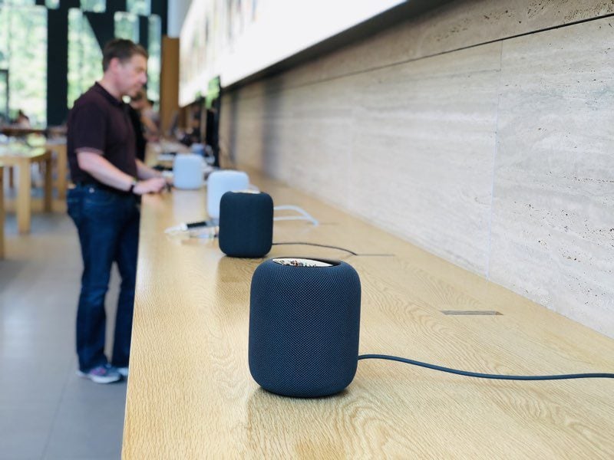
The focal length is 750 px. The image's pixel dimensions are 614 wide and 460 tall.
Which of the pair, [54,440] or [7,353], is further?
[7,353]

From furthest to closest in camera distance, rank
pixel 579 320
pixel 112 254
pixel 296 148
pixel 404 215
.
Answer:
pixel 296 148
pixel 112 254
pixel 404 215
pixel 579 320

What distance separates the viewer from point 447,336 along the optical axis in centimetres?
118

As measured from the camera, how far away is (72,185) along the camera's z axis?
278 centimetres

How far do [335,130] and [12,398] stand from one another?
1596 millimetres

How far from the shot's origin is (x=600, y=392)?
3.17 ft

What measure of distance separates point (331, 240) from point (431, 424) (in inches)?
52.7

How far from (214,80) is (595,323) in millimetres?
3866

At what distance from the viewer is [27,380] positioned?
108 inches

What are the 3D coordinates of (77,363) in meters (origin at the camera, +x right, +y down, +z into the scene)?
(-0.92, 0.53, 2.99)

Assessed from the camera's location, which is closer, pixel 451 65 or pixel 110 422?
pixel 451 65

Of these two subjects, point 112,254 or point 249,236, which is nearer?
point 249,236

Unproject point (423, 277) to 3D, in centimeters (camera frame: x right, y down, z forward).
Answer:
(26, 11, 167)

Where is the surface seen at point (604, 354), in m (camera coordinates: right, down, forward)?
(0.45, 0.19, 1.14)

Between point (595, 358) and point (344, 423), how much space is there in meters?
0.50

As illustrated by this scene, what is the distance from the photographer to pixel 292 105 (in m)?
4.13

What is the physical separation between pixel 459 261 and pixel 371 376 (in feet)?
3.01

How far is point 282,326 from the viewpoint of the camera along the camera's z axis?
0.86 metres

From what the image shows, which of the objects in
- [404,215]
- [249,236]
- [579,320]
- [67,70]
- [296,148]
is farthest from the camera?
[67,70]

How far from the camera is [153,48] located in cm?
1750

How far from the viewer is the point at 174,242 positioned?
1967 mm

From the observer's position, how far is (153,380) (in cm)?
91

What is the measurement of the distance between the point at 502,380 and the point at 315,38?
1.84 m
